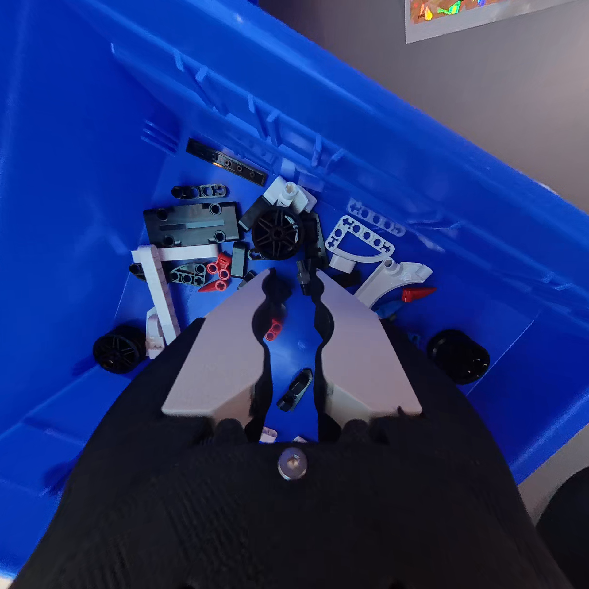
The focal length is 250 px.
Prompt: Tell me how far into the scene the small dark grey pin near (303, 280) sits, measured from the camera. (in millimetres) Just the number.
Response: 158

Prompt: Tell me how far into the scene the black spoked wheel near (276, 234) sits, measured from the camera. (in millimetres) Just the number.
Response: 145

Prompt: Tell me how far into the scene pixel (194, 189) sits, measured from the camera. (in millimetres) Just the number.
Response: 150

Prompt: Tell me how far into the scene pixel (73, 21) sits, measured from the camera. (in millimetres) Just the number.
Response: 77

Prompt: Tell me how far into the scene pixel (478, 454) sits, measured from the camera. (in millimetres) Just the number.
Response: 56

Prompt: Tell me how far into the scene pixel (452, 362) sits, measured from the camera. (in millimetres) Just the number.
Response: 165

